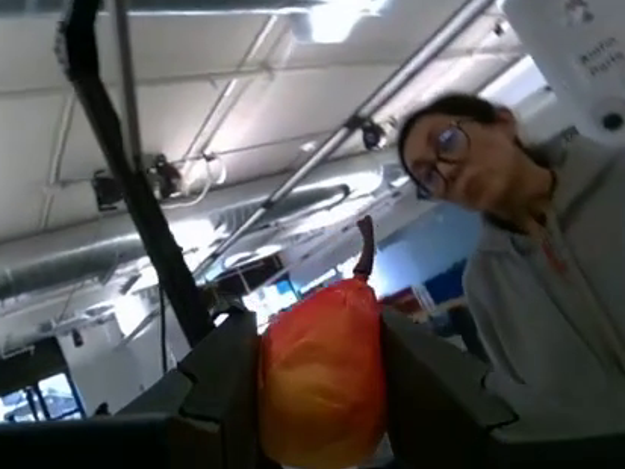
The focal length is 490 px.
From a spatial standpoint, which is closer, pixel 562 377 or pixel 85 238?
pixel 562 377

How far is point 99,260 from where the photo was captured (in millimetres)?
4435

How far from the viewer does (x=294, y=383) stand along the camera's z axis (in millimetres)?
86

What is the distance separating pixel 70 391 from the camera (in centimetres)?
461.7

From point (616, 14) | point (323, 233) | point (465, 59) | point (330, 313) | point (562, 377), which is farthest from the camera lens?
point (323, 233)

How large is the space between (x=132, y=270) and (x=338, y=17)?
321.2 cm

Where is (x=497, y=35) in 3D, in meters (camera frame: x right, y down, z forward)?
(1.845, -2.005, 5.091)

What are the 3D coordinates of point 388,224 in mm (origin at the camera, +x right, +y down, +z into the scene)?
(813, -106, 5470)

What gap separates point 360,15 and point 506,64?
9.980 ft

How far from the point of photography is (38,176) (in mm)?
3357

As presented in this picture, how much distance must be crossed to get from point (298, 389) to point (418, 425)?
0.067 feet

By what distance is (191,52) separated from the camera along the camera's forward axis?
313.5 cm

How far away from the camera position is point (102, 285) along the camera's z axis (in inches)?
187.99

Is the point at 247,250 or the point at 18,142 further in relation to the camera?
the point at 247,250

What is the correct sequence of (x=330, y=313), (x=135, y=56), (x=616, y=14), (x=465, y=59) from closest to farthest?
(x=330, y=313), (x=616, y=14), (x=135, y=56), (x=465, y=59)

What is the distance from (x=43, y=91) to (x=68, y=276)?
213.2cm

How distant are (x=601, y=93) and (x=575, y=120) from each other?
195 millimetres

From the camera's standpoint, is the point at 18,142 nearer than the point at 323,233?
Yes

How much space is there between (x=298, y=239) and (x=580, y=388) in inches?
195.28

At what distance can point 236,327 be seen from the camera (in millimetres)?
92

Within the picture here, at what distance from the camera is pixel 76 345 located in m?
4.730

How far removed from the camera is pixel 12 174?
10.499ft

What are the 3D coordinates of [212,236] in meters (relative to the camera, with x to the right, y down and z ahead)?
(-1.065, 0.025, 5.118)
